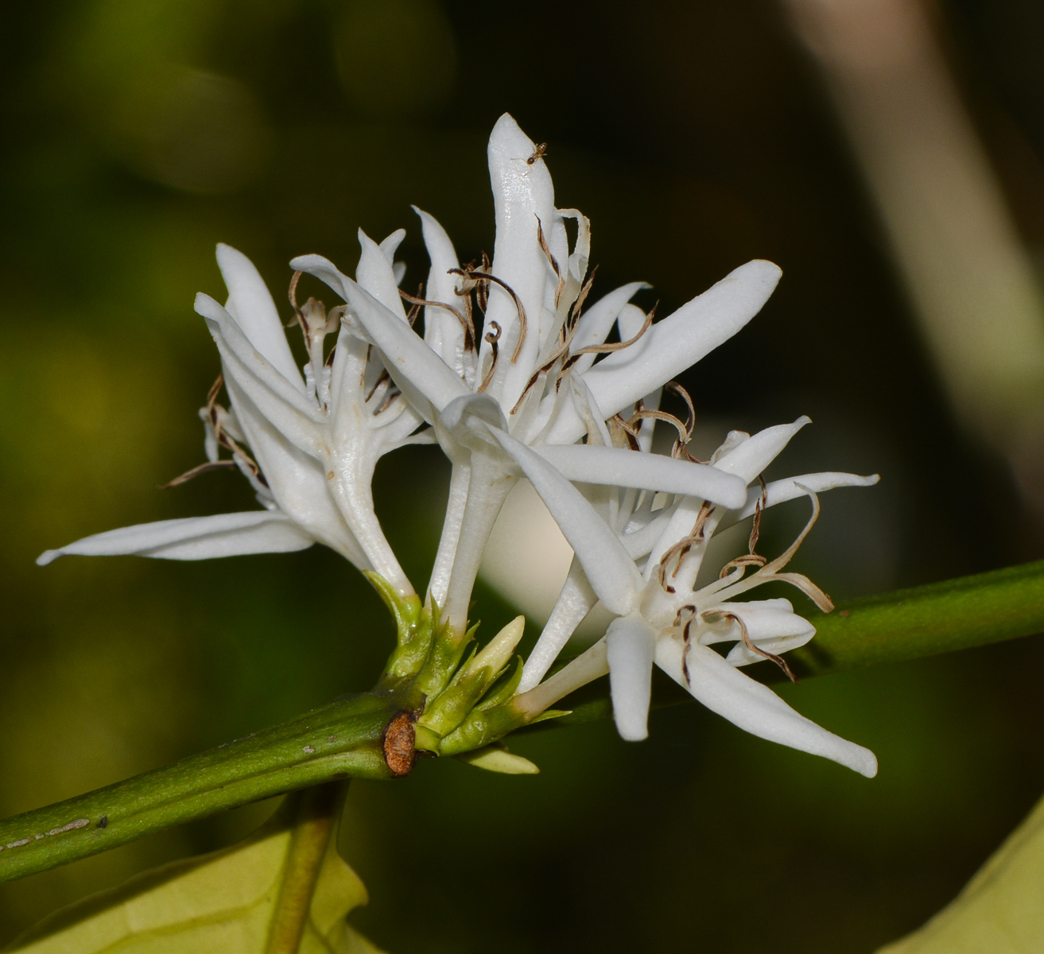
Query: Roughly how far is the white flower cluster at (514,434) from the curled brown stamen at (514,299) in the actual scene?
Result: 0.3 inches
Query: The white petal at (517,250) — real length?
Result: 0.7 inches
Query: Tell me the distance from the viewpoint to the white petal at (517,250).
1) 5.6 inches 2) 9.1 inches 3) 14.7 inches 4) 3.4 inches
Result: 4
